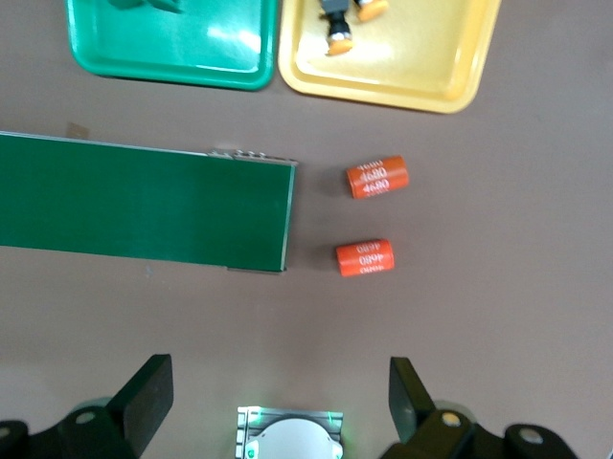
Which has the larger distance to the camera, the surface at 196,117 or the surface at 338,421?
Answer: the surface at 338,421
Which has the larger distance to the camera, the surface at 197,320 or the surface at 229,37?
Answer: the surface at 197,320
How far is the surface at 304,40 from where the picture was taken?
Answer: ~19.2 in
Please report the distance between the lens and the surface at 104,193.
Answer: ~18.5 in
Please determine how far apart the surface at 229,37 and the surface at 104,193 are.
Answer: ~10.2 in
How far away does the surface at 120,49 sit from the point where this was shot?
Answer: ~18.9 in
Distance from the surface at 196,117 to the surface at 304,40?
Answer: ~7.0 in
